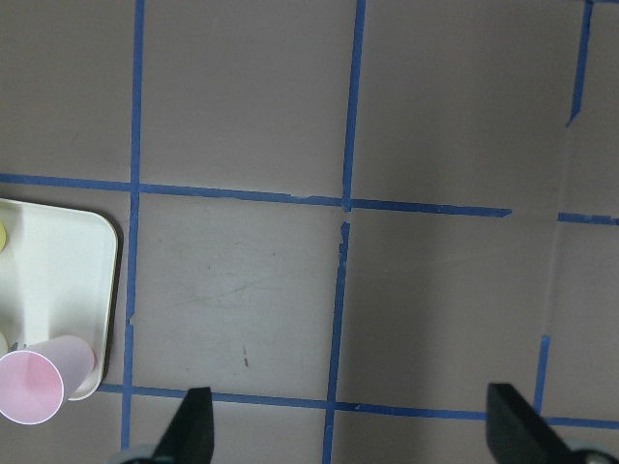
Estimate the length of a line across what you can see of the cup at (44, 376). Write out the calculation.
Real size: about 7.3 cm
Edge pixels: (34, 344), (56, 412)
Apparent size = sqrt((56 - 34)^2 + (412 - 344)^2) = 71 px
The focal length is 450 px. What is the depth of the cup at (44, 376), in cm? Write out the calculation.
Depth = focal length * real size / apparent size = 450 * 7.3 / 71 = 46.3 cm
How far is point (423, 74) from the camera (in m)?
0.49
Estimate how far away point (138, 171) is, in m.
0.51
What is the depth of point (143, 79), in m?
0.50
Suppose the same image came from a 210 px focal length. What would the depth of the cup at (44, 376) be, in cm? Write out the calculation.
Depth = focal length * real size / apparent size = 210 * 7.3 / 71 = 21.6 cm
